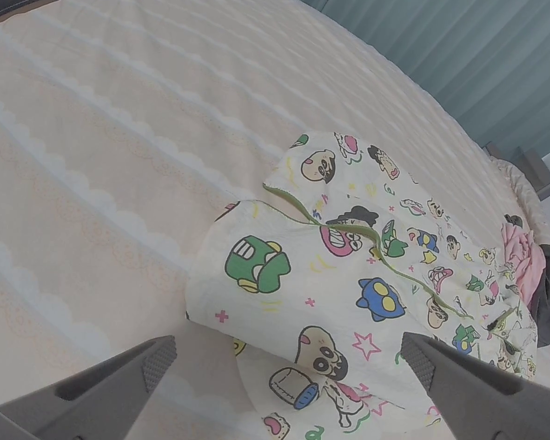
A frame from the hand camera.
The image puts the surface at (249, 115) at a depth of 27 cm.
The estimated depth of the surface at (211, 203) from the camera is 20 cm.
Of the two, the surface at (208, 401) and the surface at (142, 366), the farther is the surface at (208, 401).
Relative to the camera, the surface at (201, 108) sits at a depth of 24 cm.
